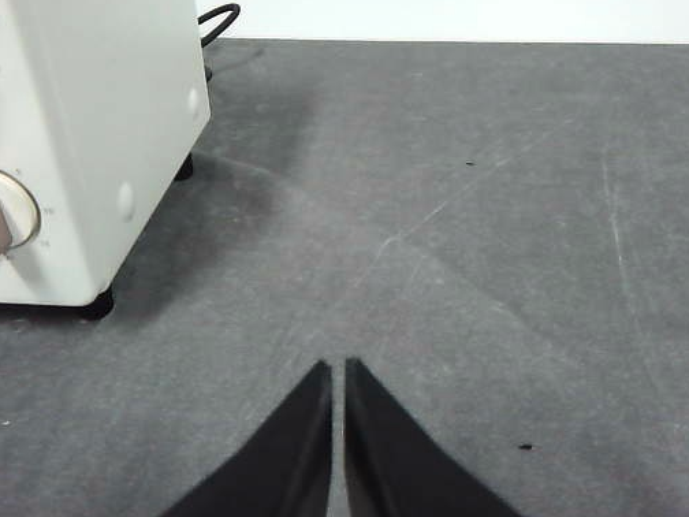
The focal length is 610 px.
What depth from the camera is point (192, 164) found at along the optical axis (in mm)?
433

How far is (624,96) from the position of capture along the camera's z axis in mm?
543

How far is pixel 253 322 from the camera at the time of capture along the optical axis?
306 mm

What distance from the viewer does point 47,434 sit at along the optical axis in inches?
9.90

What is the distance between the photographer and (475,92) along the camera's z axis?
1.808ft

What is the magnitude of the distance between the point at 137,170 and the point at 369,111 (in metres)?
0.259

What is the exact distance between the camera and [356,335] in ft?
0.979

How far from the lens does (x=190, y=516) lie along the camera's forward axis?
7.2cm

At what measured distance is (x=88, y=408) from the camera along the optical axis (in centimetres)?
26.2

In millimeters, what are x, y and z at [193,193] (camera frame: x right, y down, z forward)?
(-100, -43, 405)

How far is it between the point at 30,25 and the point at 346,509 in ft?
0.662

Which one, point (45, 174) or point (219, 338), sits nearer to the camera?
point (45, 174)

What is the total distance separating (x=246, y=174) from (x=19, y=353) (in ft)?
0.631

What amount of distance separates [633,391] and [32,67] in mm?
271

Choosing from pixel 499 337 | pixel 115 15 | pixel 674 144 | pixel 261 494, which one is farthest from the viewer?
pixel 674 144

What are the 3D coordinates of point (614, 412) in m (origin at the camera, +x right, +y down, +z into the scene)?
(0.113, 0.064, 0.264)

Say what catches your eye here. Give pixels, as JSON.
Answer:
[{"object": "black cable", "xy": [233, 11]}]

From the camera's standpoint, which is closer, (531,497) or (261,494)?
(261,494)
